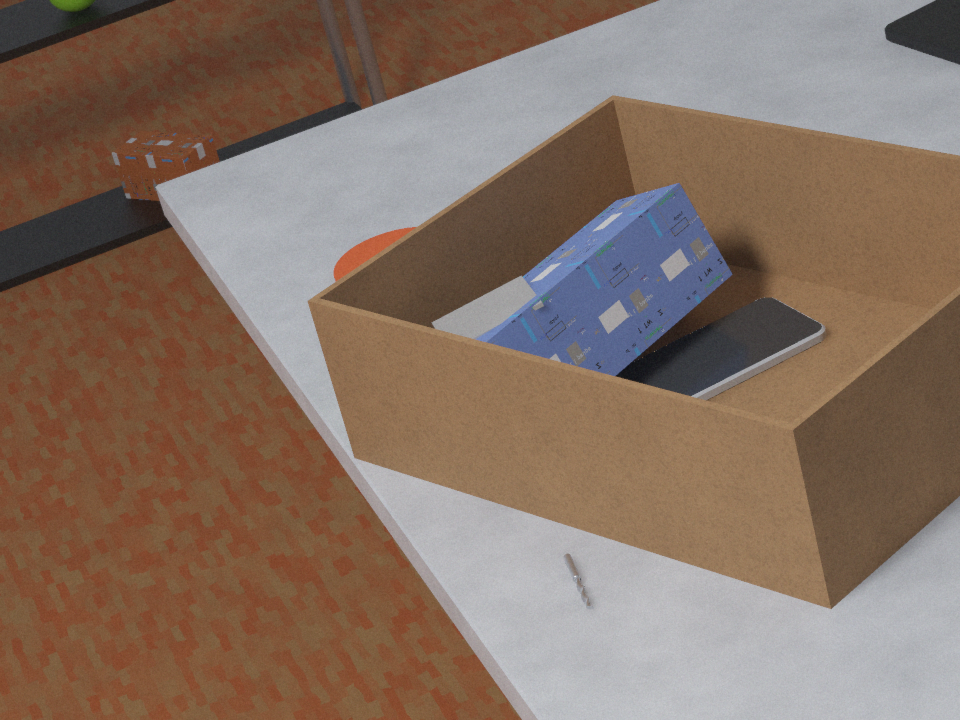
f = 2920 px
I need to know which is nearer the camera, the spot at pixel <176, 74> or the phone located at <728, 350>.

The phone located at <728, 350>.

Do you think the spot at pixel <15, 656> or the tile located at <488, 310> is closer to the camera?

The tile located at <488, 310>.

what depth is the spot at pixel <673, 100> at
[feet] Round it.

8 ft.

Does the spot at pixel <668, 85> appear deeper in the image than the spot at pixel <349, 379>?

Yes.

